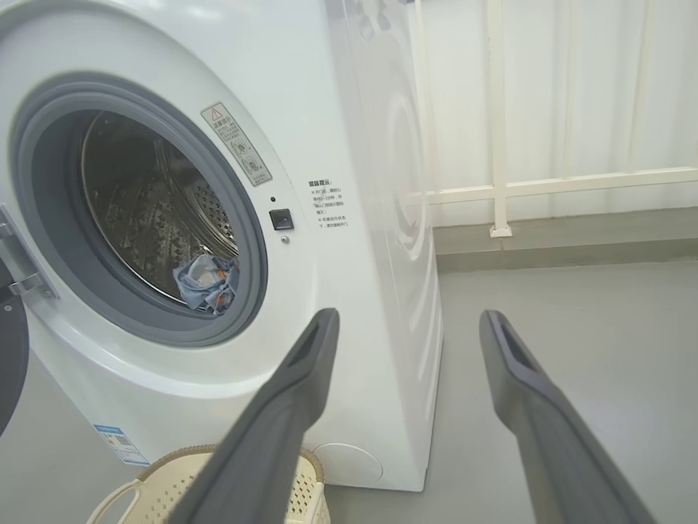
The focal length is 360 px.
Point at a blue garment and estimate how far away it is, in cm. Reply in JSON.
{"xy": [206, 277], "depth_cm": 56.4}
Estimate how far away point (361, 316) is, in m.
0.404
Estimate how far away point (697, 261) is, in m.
1.072
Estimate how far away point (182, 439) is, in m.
0.605
